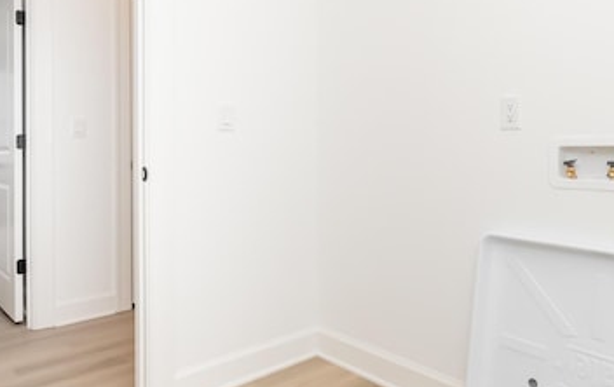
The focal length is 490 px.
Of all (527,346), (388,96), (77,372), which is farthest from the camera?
(77,372)

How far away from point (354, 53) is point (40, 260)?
2.26 metres

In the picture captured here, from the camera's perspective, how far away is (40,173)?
325cm

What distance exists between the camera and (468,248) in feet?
6.10

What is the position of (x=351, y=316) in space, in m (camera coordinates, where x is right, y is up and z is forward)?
(0.23, -0.58, 2.42)

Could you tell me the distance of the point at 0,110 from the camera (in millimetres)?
3569

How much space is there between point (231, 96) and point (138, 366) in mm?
1159

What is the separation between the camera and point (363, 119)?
2.27 m

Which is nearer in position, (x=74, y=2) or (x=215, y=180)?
(x=215, y=180)

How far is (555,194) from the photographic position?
156 cm

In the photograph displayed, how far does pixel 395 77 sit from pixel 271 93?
2.02 feet

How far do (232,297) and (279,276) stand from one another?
9.9 inches

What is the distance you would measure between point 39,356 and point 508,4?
2.79 meters

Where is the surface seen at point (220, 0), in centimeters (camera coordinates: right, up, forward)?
(-36, 84, 219)

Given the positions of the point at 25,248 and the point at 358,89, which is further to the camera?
the point at 25,248

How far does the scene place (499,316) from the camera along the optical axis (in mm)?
1732

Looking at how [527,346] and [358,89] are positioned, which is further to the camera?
[358,89]

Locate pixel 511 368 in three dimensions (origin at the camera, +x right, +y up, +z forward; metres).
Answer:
(0.73, -0.62, 1.68)

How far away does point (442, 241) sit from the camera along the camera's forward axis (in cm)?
196

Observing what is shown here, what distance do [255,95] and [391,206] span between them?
2.66 ft

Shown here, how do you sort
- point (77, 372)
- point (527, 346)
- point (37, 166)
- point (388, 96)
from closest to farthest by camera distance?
point (527, 346)
point (388, 96)
point (77, 372)
point (37, 166)

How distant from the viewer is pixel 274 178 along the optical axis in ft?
7.99

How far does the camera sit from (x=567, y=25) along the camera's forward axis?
4.84 feet
